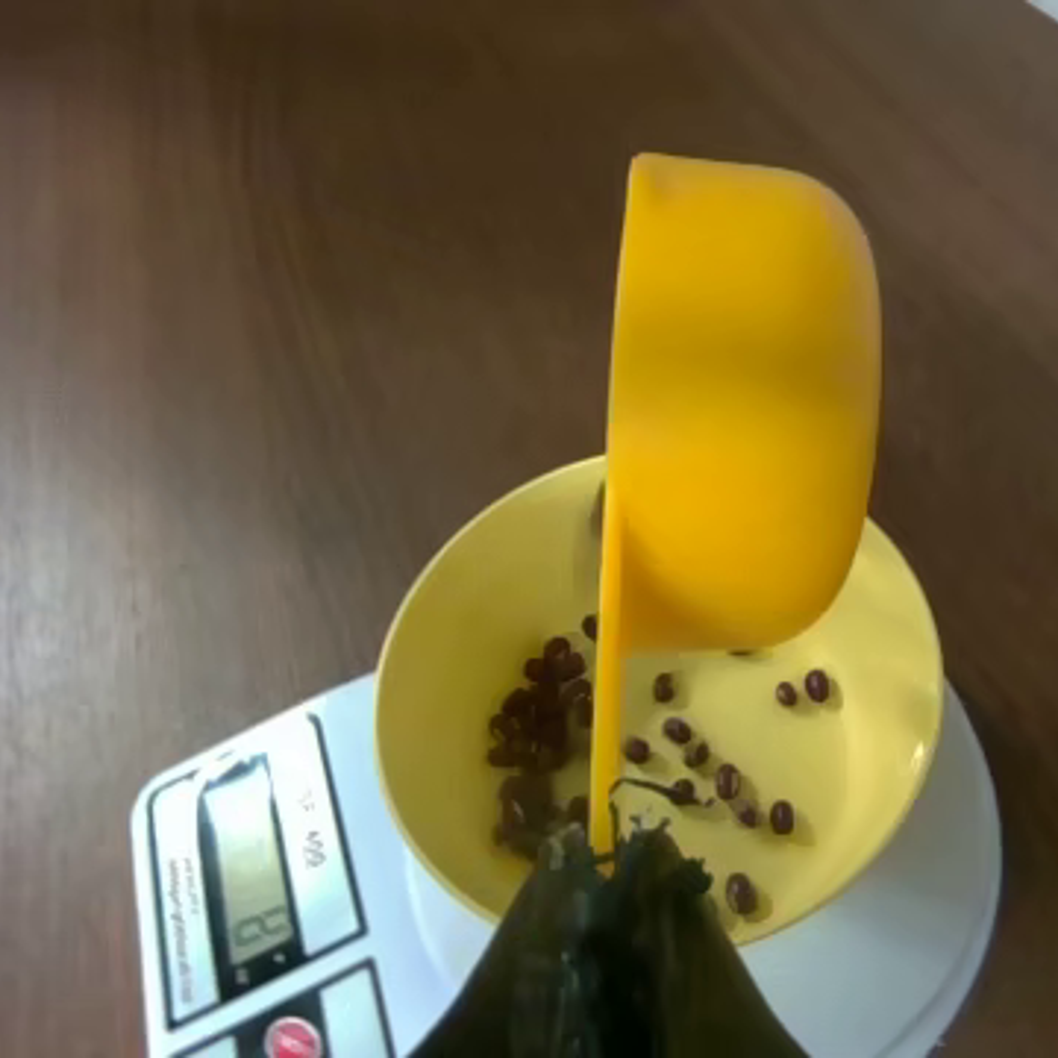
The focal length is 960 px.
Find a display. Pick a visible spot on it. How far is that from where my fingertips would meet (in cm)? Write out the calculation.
Where the fingertips would meet: pixel (621, 877), depth ≈ 9.5 cm
Display: pixel (257, 909), depth ≈ 25.0 cm
Forward = object depth − fingertip depth = 25.0 − 9.5 = 15.5 cm
Right of the fingertips ≈ -9.6 cm
Down from the fingertips ≈ 6.6 cm
Total distance = √(forward² + right² + down²) = √(15.5² + (-9.6)² + 6.6²) = 19.4 cm
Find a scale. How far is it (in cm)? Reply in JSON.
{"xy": [315, 944], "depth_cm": 24.0}
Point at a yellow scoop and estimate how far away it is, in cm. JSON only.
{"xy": [745, 327], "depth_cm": 10.3}
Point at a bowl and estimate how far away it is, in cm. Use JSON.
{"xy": [830, 759], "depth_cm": 22.8}
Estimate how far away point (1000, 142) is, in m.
0.44
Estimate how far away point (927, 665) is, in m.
0.19
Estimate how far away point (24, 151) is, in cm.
55.7
